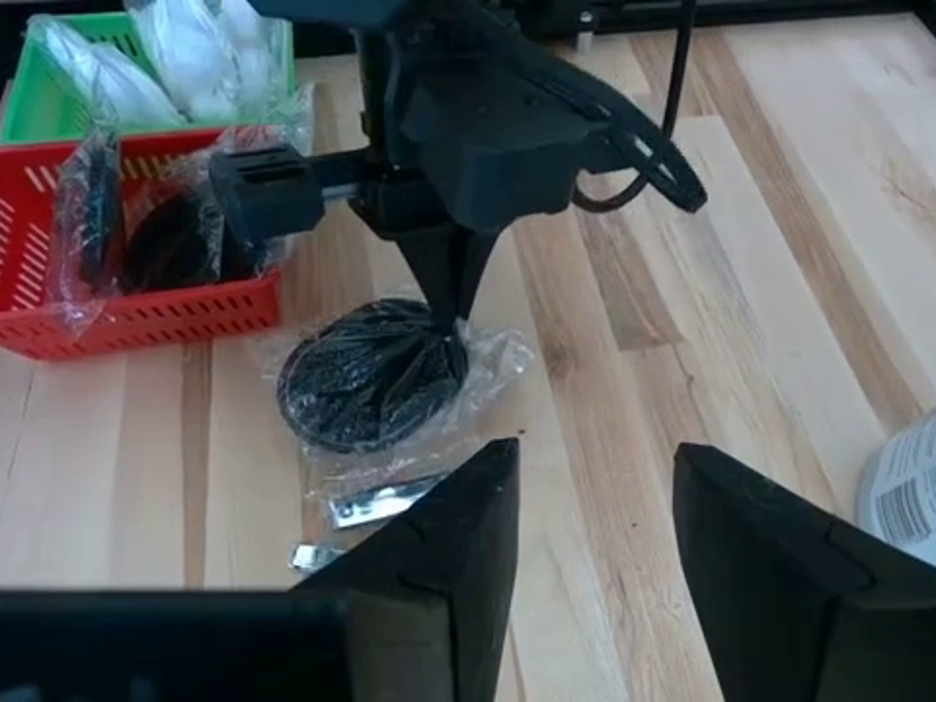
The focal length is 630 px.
the green tray at [43, 116] alignment move from the gripper's centerline ... Left 29.6 cm / up 5.8 cm
lens-to-green tray at [43, 116] distance ... 36.1 cm
